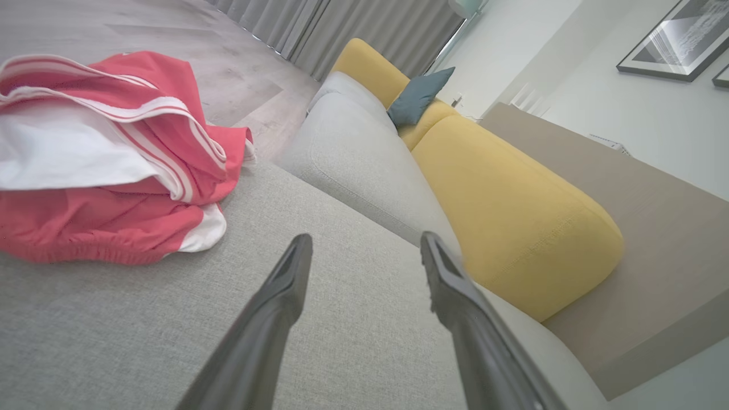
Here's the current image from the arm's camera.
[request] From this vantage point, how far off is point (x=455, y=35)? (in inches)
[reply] 129 inches.
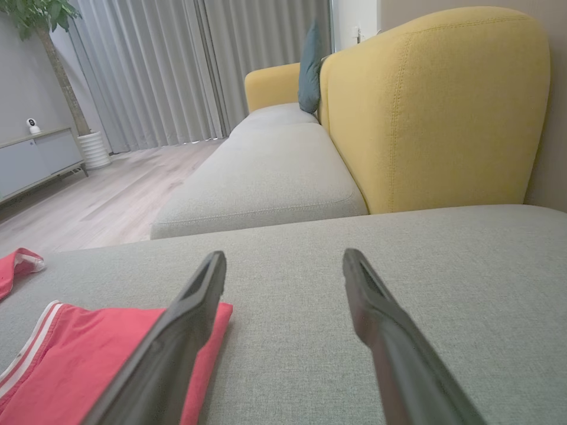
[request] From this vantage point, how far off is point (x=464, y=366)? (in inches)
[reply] 9 inches.
